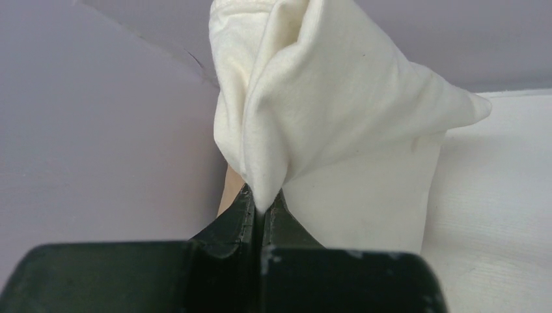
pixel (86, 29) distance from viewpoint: 0.318m.
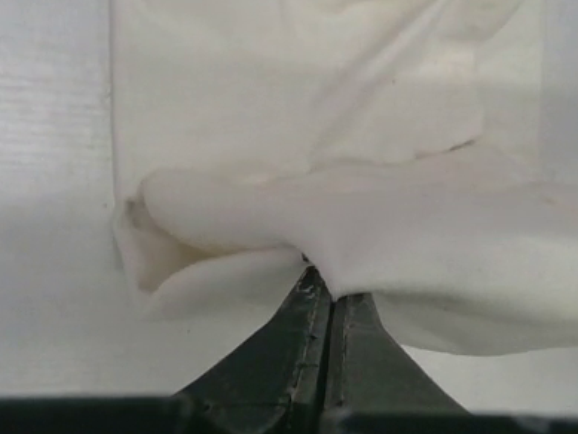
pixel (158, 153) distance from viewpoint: 0.309m.
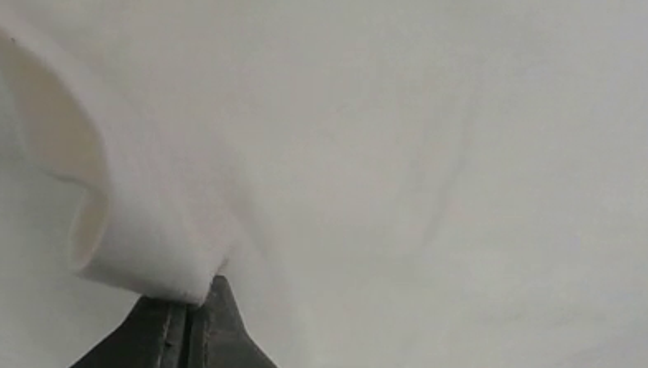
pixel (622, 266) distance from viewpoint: 0.302m.
